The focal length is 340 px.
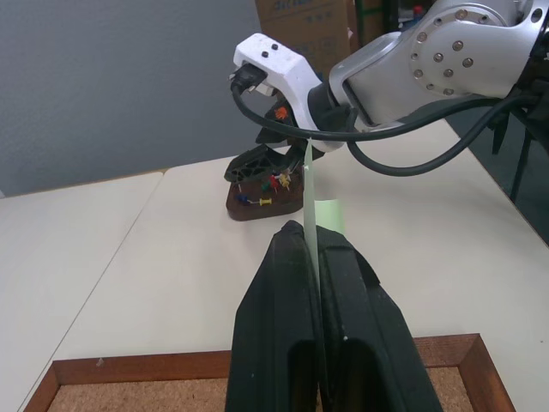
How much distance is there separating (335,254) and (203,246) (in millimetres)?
296

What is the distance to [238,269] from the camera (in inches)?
12.44

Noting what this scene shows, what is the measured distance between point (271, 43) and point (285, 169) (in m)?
0.11

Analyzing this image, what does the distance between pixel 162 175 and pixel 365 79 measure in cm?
37.1

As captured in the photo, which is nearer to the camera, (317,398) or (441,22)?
(317,398)

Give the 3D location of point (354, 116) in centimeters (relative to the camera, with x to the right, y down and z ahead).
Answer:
(6.0, -6.8, 25.1)

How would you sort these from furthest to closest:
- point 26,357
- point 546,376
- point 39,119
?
point 39,119
point 26,357
point 546,376

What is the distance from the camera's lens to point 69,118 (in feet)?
2.00

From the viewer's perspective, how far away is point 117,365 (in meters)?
0.25

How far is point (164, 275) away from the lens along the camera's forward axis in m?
0.33

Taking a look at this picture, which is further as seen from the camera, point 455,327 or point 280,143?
point 280,143

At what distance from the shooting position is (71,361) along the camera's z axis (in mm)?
256

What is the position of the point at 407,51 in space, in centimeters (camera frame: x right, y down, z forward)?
(8.6, -10.0, 21.4)

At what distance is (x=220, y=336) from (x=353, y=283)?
217 millimetres

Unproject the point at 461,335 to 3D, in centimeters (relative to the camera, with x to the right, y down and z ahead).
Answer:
(11.9, 8.1, 21.1)

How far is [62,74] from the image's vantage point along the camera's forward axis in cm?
56.7

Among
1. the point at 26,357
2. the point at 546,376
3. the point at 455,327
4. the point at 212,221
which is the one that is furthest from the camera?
the point at 212,221

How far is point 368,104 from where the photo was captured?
0.822ft

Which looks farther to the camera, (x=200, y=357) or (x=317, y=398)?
(x=200, y=357)

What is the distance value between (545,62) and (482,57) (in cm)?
3.3

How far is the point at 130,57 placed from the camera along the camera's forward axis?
572mm

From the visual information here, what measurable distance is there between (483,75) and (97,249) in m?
0.41

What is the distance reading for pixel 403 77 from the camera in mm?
225
